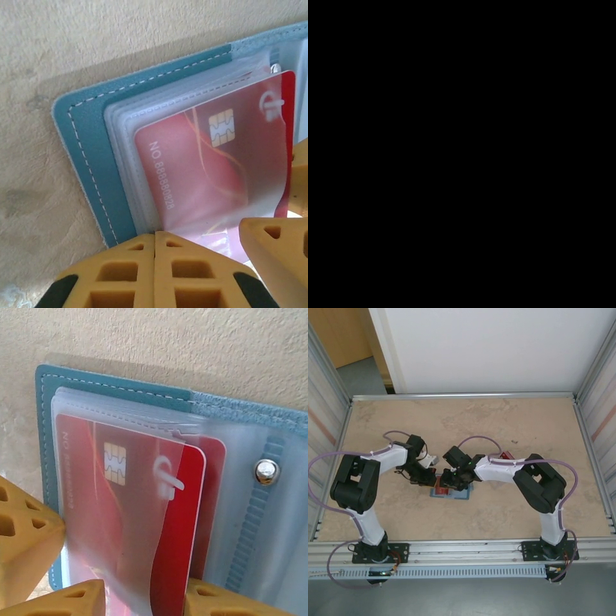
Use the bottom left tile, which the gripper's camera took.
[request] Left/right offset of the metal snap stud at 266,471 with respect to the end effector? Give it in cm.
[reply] right by 3.0
